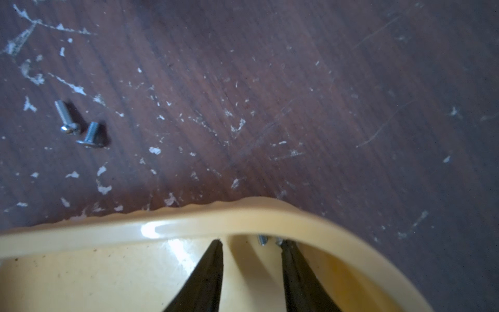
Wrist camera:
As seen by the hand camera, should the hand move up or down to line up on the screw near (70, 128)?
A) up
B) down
A
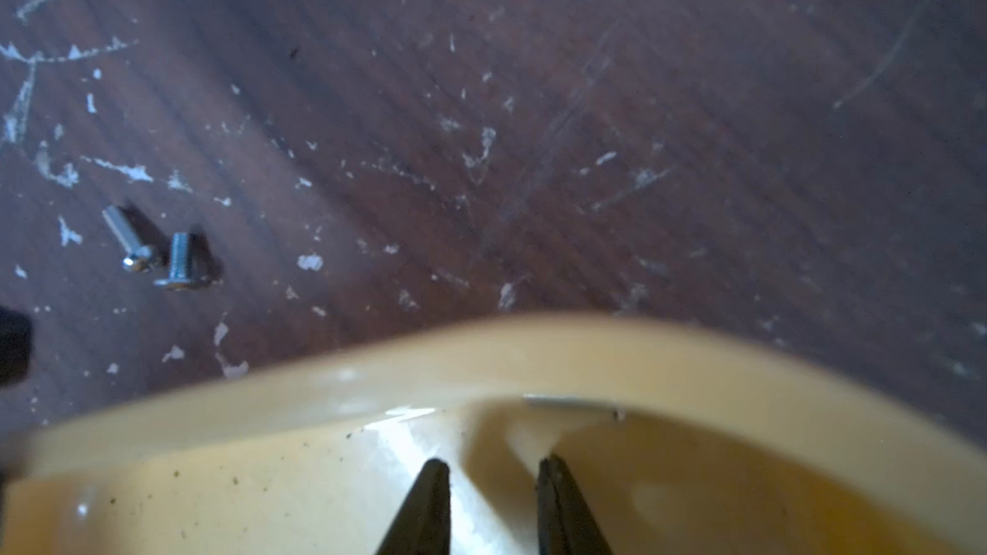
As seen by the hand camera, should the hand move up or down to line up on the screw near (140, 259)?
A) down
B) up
B
